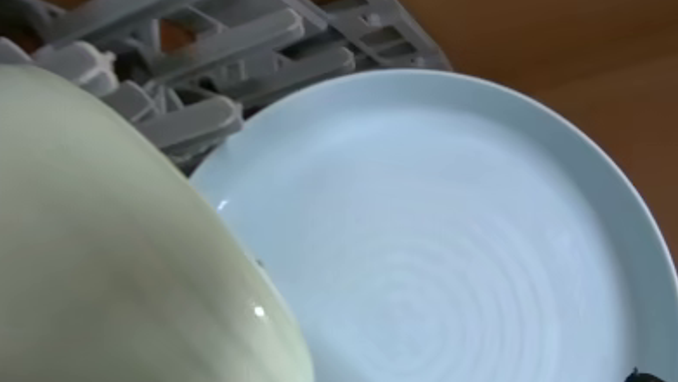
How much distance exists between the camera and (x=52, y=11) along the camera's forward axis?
21.6 centimetres

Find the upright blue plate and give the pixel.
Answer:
(475,280)

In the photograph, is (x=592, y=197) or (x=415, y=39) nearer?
(x=592, y=197)

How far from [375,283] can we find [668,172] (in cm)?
42.9

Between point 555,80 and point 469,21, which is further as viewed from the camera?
point 555,80

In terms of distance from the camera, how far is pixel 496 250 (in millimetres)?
209

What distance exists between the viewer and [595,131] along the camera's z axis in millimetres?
548

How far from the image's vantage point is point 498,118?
0.21m

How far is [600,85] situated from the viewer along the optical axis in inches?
21.54

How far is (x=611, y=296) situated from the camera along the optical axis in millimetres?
192

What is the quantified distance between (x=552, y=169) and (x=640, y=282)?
49 millimetres

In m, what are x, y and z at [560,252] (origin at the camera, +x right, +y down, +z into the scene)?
(0.080, 0.022, 0.201)

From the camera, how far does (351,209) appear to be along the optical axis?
0.716ft

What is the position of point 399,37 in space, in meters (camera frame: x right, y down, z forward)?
(0.044, -0.110, 0.401)

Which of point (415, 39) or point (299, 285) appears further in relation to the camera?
point (415, 39)

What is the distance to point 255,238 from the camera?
215mm

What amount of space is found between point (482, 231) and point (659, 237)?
5.9cm

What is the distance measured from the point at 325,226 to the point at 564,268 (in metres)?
0.09

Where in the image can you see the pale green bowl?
(7, 297)
